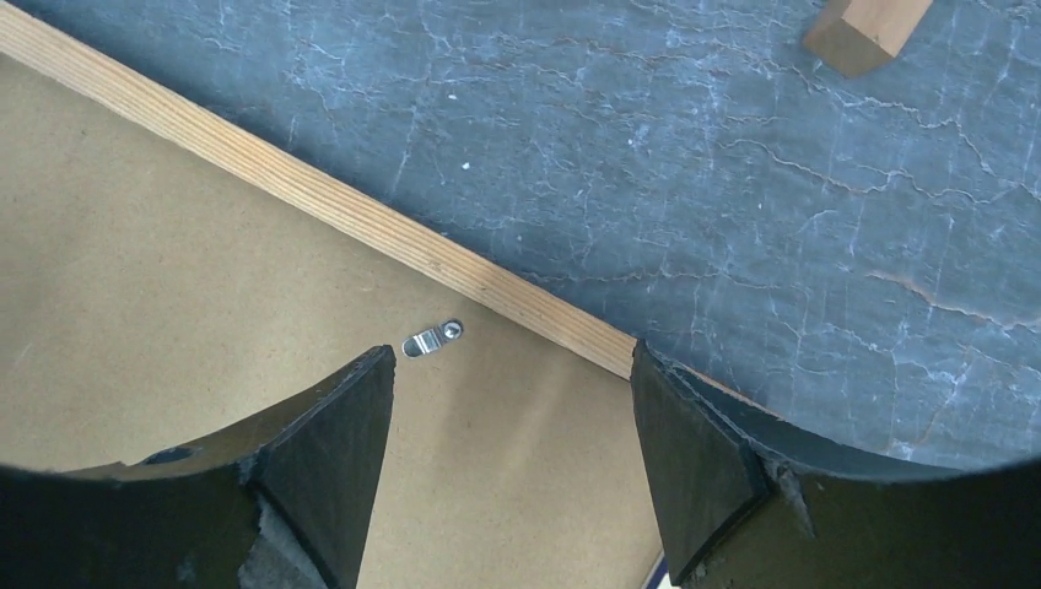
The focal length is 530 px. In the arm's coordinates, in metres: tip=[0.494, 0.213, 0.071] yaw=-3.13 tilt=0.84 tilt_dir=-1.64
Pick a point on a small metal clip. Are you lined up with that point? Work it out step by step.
Small metal clip: pixel (424, 342)
Where the gripper would land if lowered straight down: (500, 332)
Gap right in the picture ≈ -0.029 m
Gap up in the picture ≈ -0.003 m
Picture right, in the arm's axes = (cos(yaw), sin(yaw)) = (cos(-3.13), sin(-3.13)) = (-1.000, -0.012)
Picture up, in the arm's axes = (-sin(yaw), cos(yaw)) = (0.012, -1.000)
Move = gap right × picture right + gap up × picture up = -0.029 × (-1.000, -0.012) + (-0.003) × (0.012, -1.000) = (0.029, 0.003) m
Target = tip + move = (0.494, 0.213) + (0.029, 0.003) = (0.523, 0.216) m
Length of the move = √(0.029² + 0.003²) = 0.029 m
Lined up (within 0.02 m)? 0.029 ≥ 0.02, so no
